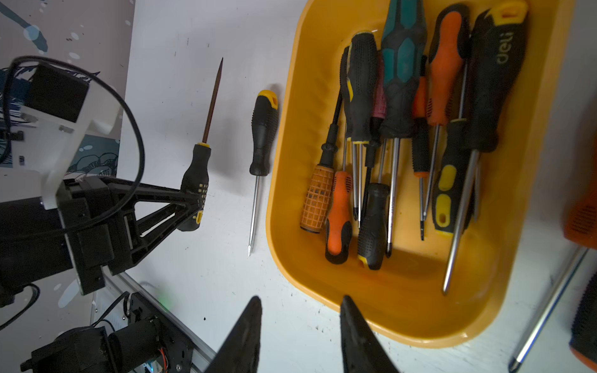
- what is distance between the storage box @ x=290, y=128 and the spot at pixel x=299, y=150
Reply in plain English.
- Roughly 2.3 cm in a straight line.
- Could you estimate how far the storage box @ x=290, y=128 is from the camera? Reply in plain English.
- The depth is 19.3 cm.
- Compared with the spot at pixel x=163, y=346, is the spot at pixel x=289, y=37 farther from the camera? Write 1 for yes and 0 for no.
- 0
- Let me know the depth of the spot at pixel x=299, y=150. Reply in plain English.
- Roughly 20.6 cm.
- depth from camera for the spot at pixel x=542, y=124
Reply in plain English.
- The spot at pixel x=542, y=124 sits about 11.0 cm away.
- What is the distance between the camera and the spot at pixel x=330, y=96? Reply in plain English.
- Its depth is about 22.8 cm.
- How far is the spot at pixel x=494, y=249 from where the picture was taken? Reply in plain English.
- Around 12.2 cm.
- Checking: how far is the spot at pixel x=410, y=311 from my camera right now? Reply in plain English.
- 15.3 cm or so.
